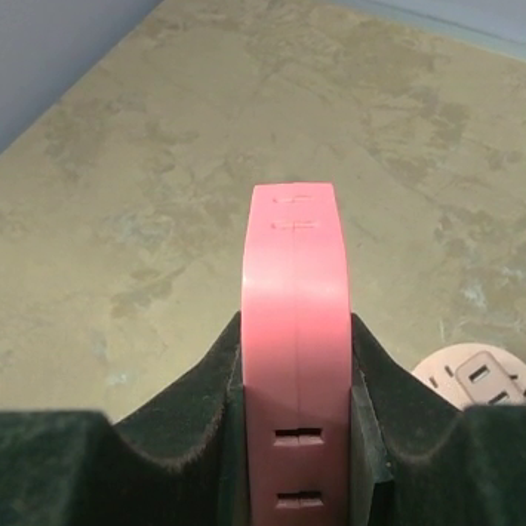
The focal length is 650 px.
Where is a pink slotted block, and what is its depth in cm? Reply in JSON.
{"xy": [294, 300], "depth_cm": 9.7}
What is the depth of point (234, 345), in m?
0.108
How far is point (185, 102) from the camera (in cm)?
69.6
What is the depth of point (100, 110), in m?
0.724
